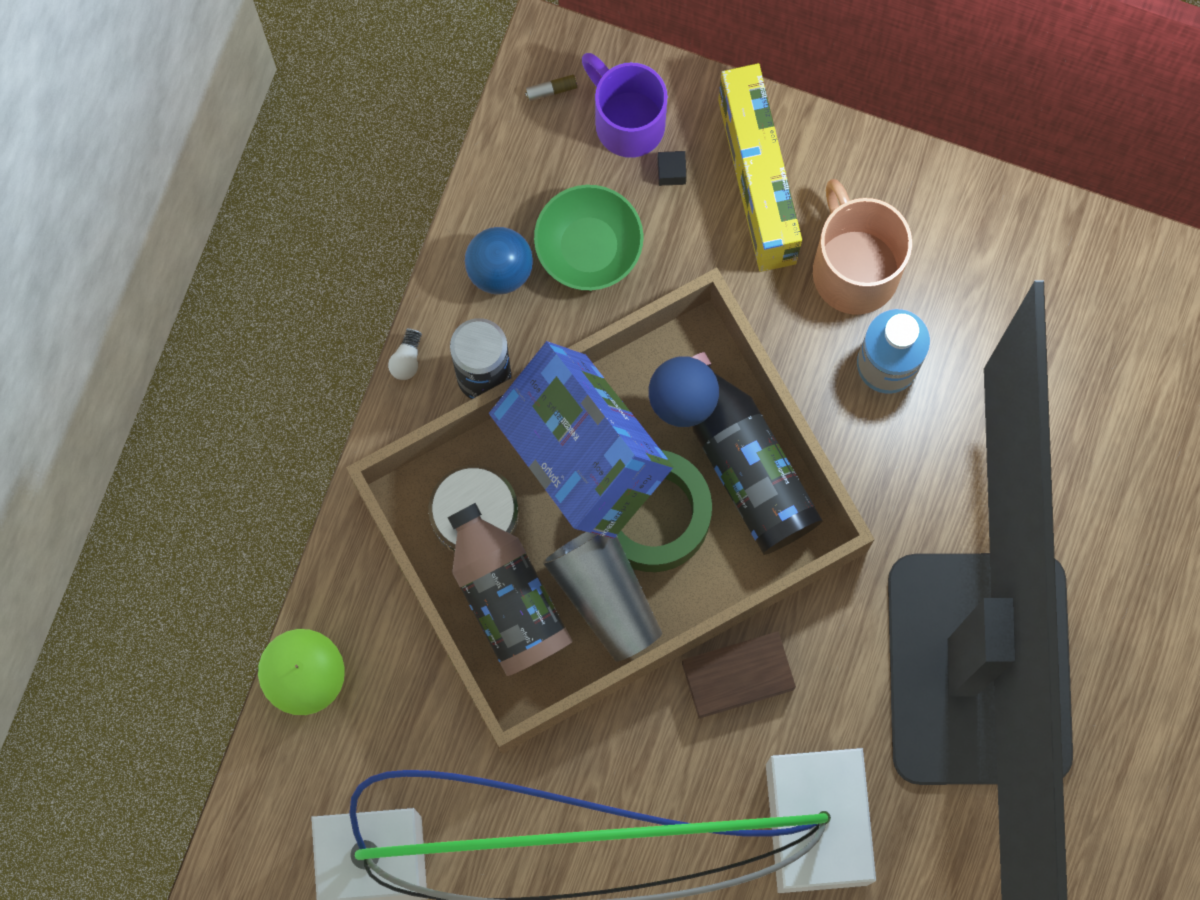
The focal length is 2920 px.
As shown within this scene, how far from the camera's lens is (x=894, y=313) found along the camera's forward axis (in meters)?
2.739

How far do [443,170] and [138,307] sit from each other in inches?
17.34

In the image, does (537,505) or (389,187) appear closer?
(537,505)

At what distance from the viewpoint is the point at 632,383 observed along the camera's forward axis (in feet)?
9.289

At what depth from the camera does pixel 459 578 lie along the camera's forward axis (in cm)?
271.9

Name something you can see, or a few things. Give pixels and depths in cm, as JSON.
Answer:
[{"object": "cup", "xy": [605, 593], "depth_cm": 269.9}, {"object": "mug", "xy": [860, 252], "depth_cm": 285.5}]

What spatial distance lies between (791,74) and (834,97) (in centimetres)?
5.9

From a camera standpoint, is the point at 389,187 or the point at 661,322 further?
the point at 389,187

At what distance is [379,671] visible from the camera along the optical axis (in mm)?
2780

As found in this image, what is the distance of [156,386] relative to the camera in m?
3.461

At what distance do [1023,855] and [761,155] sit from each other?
0.728m

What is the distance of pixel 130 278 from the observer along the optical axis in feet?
10.493

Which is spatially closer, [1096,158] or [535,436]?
[535,436]

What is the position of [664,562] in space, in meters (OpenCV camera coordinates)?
(0.061, 0.106, 2.749)

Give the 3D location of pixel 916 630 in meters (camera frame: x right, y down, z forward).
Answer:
(0.301, 0.172, 2.777)

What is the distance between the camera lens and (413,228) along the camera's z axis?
3498 millimetres

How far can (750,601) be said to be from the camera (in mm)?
2717

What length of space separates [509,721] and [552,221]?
1.604ft
